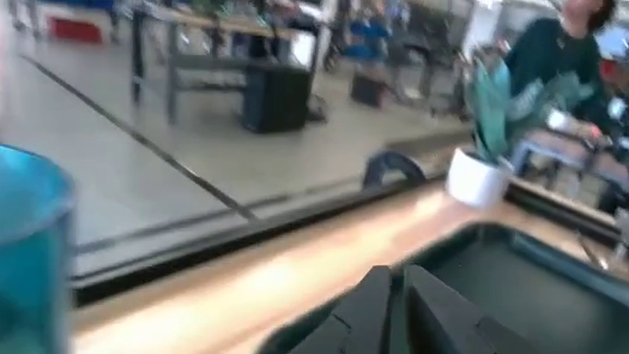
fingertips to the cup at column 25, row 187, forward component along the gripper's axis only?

5.2 cm

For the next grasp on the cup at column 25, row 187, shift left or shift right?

left

